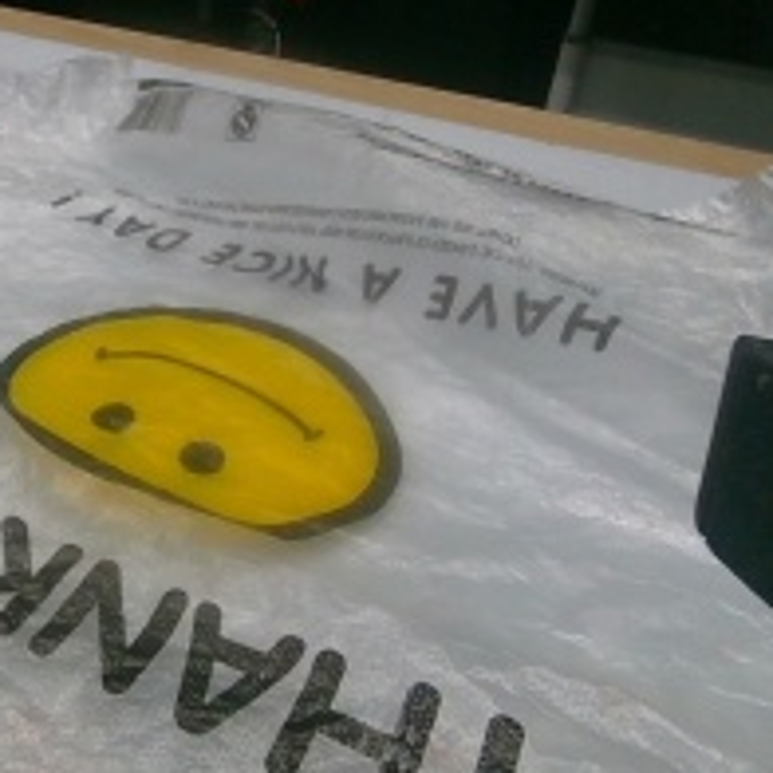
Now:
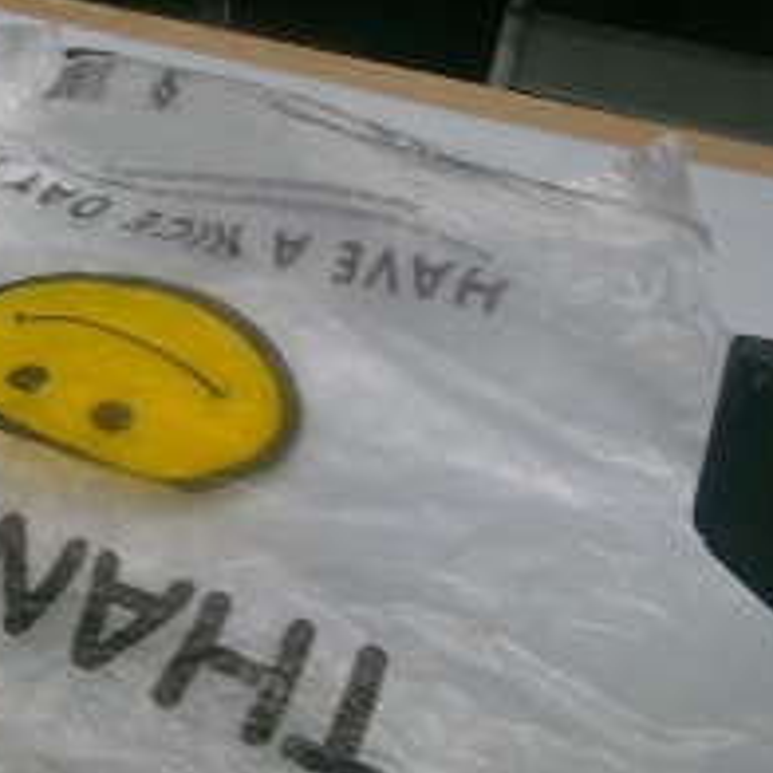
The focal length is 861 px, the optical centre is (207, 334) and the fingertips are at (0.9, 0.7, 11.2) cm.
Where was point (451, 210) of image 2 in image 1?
[552, 243]
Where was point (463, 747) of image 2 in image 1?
out of view
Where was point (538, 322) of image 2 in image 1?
[653, 361]
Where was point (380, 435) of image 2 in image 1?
[486, 480]
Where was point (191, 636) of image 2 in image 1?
[303, 700]
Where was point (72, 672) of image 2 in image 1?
[178, 736]
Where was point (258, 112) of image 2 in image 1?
[342, 142]
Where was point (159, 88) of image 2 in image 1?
[239, 119]
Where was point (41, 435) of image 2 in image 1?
[131, 478]
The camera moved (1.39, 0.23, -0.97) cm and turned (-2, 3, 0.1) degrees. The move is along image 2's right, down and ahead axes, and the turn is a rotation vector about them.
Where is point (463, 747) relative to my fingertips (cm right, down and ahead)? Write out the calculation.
Same point in image 1: out of view, so can't triangulate
Depth ≈ 16.9 cm
Right of the camera = (x - centre x) · depth / focal length = (463 - 207) · 16.9 / 861 = 5.0 cm
Down from the camera = (y - centre y) · depth / focal length = (747 - 334) · 16.9 / 861 = 8.1 cm
Offset = (right, down, depth) - fingertips = (5.0, 8.1, 16.9) - (0.9, 0.7, 11.2) = (4.1, 7.4, 5.7) cm
Would closing now pinch that exact spot? no
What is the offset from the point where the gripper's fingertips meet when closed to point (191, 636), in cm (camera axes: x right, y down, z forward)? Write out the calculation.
Same point in image 1: (303, 700)
Lens distortion: small
Without the rotation = (303, 700) rotated by (2, -3, -0.1) degrees = (257, 663)
Parallax in x = 257 - 191 = 66 px
Pixels from centre = 257 - 207 = 50 px
Depth = (focal length · move right - pixels from centre · move ahead) / parallax = (861 · 1.39 - 50 · (-0.97)) / 66 = (1196.79 - (-48.5)) / 66 = 1245.29 / 66 = 18.9 cm
Right of the camera = (x - centre x) · depth / focal length = (191 - 207) · 18.9 / 861 = -0.4 cm
Down from the camera = (y - centre y) · depth / focal length = (636 - 334) · 18.9 / 861 = 6.6 cm
Offset = (right, down, depth) - fingertips = (-0.4, 6.6, 18.9) - (0.9, 0.7, 11.2) = (-1.3, 5.9, 7.7) cm
Would closing now pinch that exact spot? no
